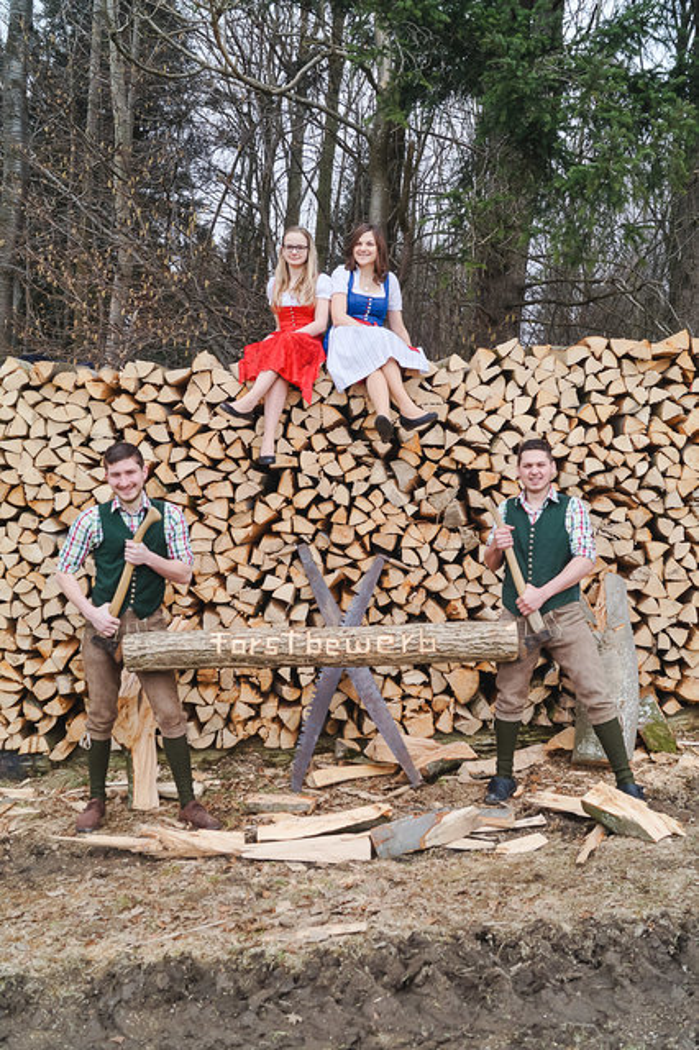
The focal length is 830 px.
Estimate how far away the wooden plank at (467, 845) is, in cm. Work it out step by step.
Endpoints: (445, 846), (495, 846)
Actual size ~ 23.3 cm
Size in pixels = 495 - 445 = 50 px
Depth = focal length * actual size / size in pixels = 830 * 23.3 / 50 = 386.8 cm
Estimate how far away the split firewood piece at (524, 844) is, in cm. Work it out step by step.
Endpoints: (495, 852), (547, 839)
Actual size ~ 24.6 cm
Size in pixels = sqrt((547 - 495)**2 + (852 - 839)**2) = 54 px
Depth = focal length * actual size / size in pixels = 830 * 24.6 / 54 = 378.1 cm
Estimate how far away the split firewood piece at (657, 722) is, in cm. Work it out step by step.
Endpoints: (644, 696), (675, 753)
Actual size ~ 38.9 cm
Size in pixels = sqrt((675 - 644)**2 + (753 - 696)**2) = 65 px
Depth = focal length * actual size / size in pixels = 830 * 38.9 / 65 = 496.7 cm
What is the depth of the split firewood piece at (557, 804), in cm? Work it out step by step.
Endpoints: (525, 800), (589, 813)
Actual size ~ 32.1 cm
Size in pixels = sqrt((589 - 525)**2 + (813 - 800)**2) = 65 px
Depth = focal length * actual size / size in pixels = 830 * 32.1 / 65 = 409.9 cm
